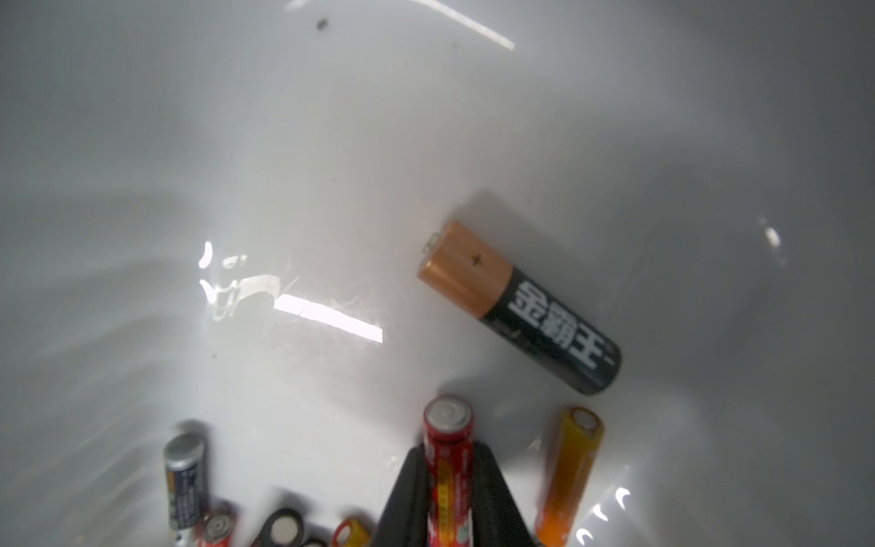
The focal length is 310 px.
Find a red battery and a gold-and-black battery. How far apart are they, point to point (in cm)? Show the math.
Red battery: pixel (448, 416), depth: about 8.2 cm
Gold-and-black battery: pixel (463, 268), depth: about 6.3 cm
Offset across the image: about 3.6 cm
Depth offset = 8.2 - 6.3 = 1.9 cm
Total distance = sqrt(offset across the image^2 + depth offset^2) = sqrt(3.6^2 + 1.9^2) = 4.1 cm
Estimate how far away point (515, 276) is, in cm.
6.8
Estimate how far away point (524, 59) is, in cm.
5.7
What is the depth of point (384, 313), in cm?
8.0
